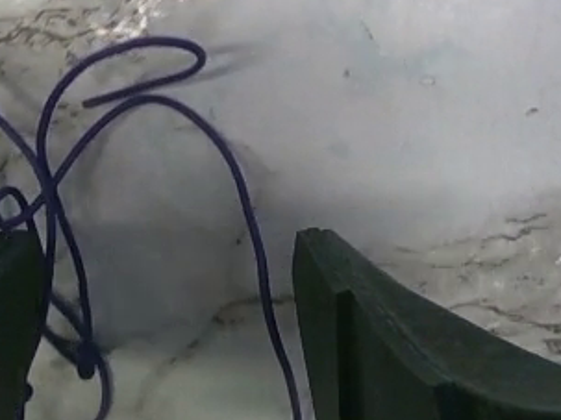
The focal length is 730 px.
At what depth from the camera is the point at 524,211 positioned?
0.15m

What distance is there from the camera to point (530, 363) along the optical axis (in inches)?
3.36

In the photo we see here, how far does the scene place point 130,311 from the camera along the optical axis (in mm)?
164

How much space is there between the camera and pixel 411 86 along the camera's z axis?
0.15m

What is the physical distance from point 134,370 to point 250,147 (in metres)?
0.06

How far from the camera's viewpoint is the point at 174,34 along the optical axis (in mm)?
150

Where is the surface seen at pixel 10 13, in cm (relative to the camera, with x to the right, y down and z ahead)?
(-5.9, -4.3, 15.0)

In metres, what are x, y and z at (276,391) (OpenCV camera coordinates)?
(-0.001, 0.040, 0.167)

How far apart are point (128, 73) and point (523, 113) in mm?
81

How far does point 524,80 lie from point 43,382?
0.12 m

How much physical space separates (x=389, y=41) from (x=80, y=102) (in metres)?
0.07

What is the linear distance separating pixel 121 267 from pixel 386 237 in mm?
58

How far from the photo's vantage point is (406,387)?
78 millimetres

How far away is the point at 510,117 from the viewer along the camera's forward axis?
151 millimetres

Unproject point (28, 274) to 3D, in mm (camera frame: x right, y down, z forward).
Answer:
(-47, 12, 133)

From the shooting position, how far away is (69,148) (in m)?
0.16

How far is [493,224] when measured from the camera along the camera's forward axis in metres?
0.16

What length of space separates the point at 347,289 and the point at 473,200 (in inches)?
2.19
